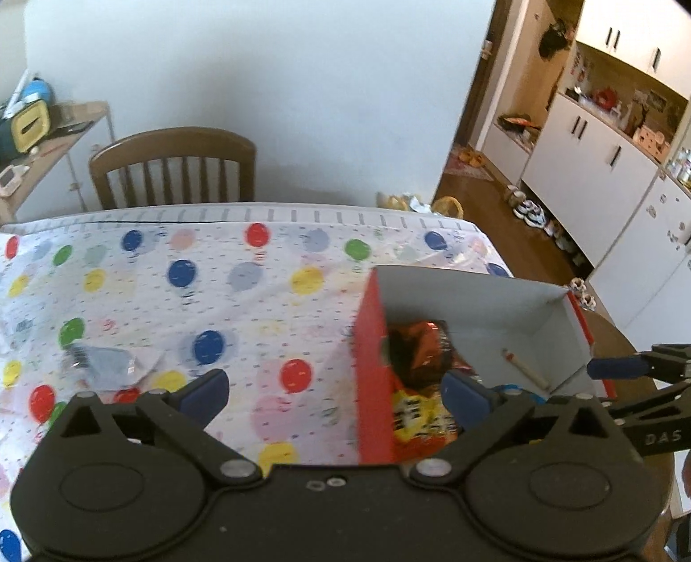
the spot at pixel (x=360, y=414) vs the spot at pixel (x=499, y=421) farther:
The spot at pixel (x=360, y=414).
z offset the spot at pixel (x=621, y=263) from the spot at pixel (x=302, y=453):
43.9 inches.
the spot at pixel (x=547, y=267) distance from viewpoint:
72.6 inches.
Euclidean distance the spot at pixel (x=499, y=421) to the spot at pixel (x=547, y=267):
85.4 inches.
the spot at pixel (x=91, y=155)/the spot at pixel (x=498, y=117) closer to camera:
The spot at pixel (x=91, y=155).
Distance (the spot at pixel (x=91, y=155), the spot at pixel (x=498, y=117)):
114.8 inches.
